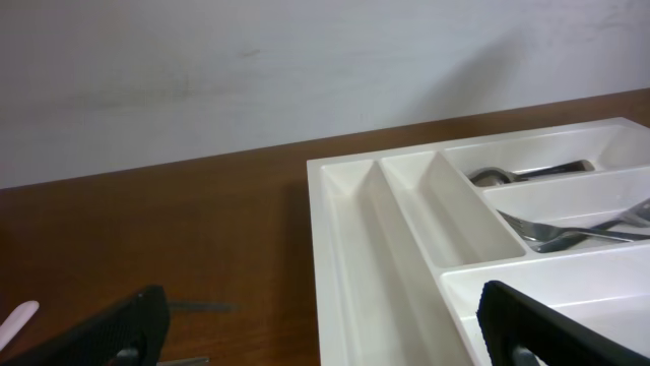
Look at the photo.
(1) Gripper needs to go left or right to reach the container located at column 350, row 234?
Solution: right
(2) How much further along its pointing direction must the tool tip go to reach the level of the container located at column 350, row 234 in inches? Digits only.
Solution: 9
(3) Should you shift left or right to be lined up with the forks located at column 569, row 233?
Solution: right
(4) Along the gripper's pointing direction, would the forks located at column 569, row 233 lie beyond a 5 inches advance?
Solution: yes
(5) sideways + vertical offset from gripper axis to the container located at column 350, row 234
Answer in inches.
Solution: 1 right / 6 down
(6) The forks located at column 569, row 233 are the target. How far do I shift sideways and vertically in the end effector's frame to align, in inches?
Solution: 10 right / 5 down
